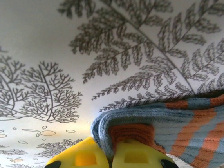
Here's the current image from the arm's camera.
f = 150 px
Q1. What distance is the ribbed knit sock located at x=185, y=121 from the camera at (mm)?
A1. 84 mm.

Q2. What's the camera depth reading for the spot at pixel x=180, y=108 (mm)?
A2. 80 mm.

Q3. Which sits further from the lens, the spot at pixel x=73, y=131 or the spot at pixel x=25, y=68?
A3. The spot at pixel x=73, y=131.

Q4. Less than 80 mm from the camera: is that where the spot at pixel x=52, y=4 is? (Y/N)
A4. Y.

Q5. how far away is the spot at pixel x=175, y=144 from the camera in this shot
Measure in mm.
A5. 107 mm.

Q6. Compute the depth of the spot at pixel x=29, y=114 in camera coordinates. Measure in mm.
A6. 70 mm.

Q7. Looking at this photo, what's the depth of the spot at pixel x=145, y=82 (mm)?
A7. 62 mm.

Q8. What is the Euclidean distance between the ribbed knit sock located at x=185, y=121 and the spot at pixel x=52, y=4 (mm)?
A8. 83 mm.

